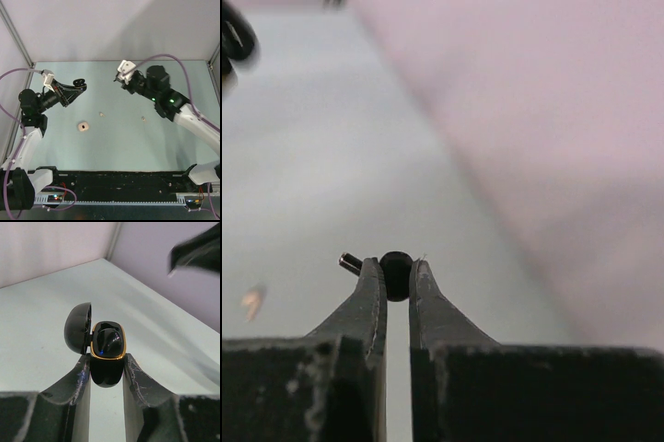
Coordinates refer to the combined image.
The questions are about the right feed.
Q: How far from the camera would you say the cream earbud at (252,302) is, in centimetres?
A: ~41.8 centimetres
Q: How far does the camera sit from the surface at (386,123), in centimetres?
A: ~65.5 centimetres
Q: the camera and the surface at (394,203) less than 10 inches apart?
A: Nope
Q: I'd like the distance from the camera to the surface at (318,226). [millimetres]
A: ~505 millimetres
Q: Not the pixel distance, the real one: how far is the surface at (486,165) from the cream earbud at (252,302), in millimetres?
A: ~418 millimetres
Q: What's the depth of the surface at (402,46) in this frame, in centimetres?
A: ~70.4 centimetres
